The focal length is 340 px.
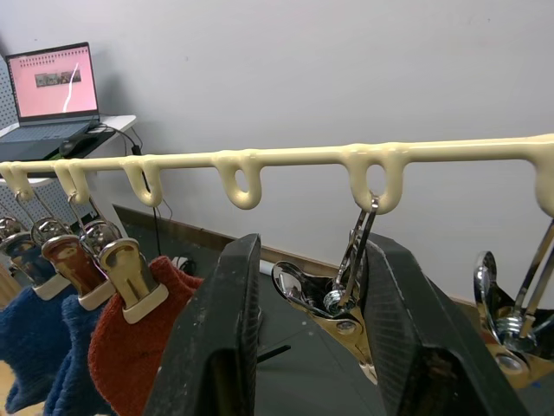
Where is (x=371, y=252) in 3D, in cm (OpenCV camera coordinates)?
(2.4, 1.1, 8.7)

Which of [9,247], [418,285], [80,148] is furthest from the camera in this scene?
[80,148]

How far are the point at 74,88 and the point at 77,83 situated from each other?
20 millimetres

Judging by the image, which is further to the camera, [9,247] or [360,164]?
[9,247]

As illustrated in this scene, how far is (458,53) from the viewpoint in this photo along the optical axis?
0.656 m

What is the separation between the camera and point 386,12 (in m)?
0.675

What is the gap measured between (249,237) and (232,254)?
0.012m

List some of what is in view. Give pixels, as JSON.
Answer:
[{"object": "empty clip", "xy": [343, 289]}]

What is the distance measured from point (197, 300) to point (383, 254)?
0.044m

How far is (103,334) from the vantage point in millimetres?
135

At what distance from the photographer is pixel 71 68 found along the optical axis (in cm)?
104.1

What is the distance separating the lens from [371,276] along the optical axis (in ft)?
0.280

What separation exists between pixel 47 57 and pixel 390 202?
4.300 ft

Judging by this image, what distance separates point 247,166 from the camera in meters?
0.101

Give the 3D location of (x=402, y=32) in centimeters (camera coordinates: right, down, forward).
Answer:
(25.1, -35.6, 68.1)

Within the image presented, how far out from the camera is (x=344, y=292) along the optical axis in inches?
3.77

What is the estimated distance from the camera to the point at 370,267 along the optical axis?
87 mm

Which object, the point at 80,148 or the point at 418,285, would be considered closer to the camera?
the point at 418,285
